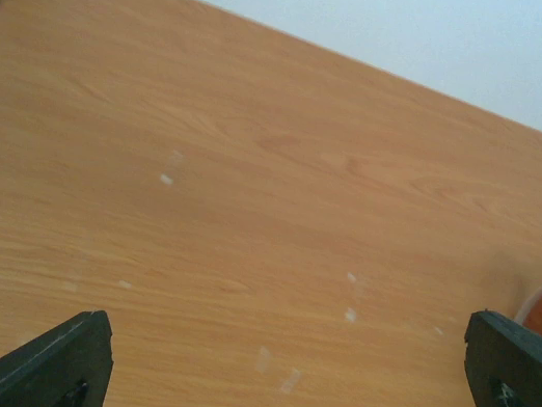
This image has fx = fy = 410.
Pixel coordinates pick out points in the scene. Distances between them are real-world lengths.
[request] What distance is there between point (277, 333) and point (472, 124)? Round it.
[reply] 46 centimetres
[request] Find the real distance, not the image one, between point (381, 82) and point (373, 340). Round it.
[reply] 37 centimetres
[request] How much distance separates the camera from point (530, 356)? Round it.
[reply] 7 centimetres
